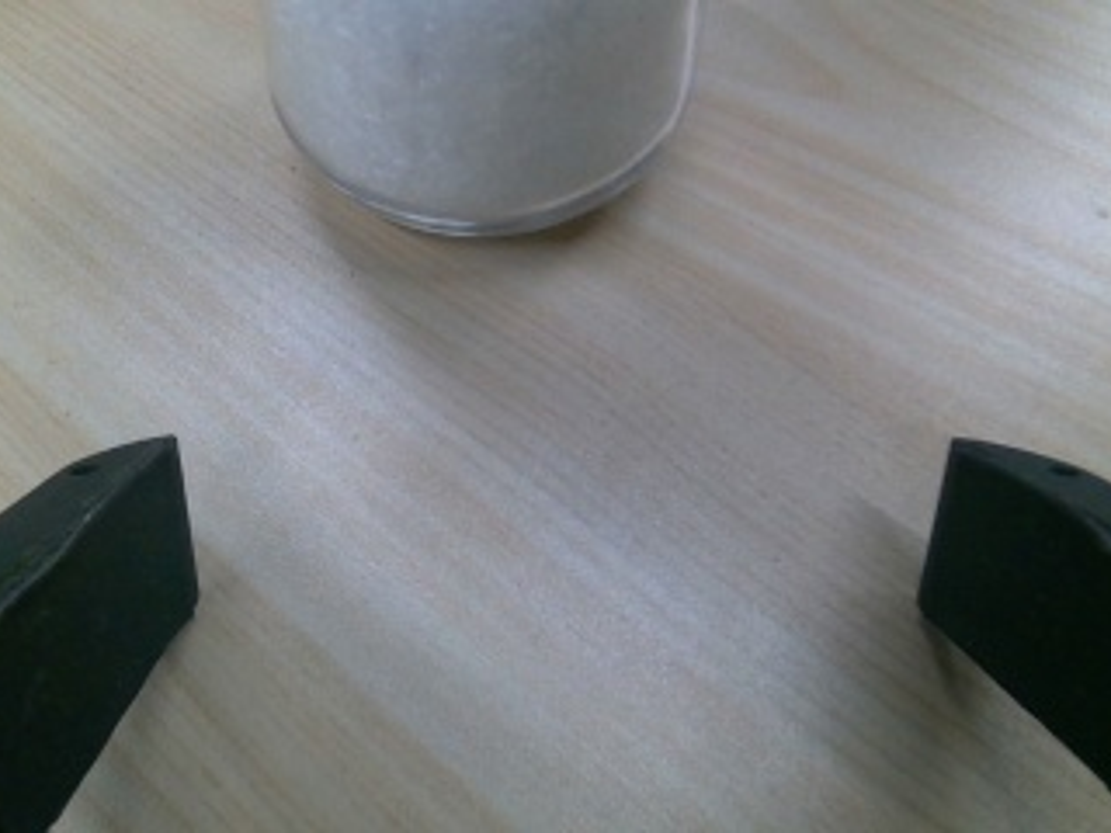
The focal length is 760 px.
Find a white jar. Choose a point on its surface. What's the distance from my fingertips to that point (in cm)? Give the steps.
Where the fingertips would meet: pixel (548, 460), depth ≈ 11.2 cm
White jar: pixel (484, 105), depth ≈ 12.6 cm
Ahead = object depth - fingertip depth = 12.6 - 11.2 = 1.4 cm
Right of the fingertips ≈ -0.9 cm
Down from the fingertips ≈ -5.8 cm
Total distance = √(ahead² + right² + down²) = √(1.4² + (-0.9)² + (-5.8)²) = 6.0 cm
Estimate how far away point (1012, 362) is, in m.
0.147
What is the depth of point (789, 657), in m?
0.122
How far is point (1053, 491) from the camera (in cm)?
7.6
